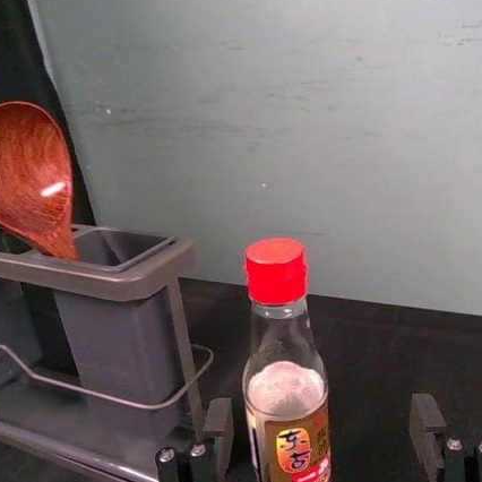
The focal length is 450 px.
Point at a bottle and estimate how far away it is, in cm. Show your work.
Position in the image: (289, 427)
Edges: (243, 377), (324, 368)
Span in the image = sqrt((324 - 243)^2 + (377 - 368)^2) = 81 px
Physical span: about 4.4 cm
Depth = focal length * physical span / span in the image = 450 * 4.4 / 81 = 24.4 cm
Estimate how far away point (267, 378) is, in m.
0.232
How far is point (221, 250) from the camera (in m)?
0.935
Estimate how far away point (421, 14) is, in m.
0.642
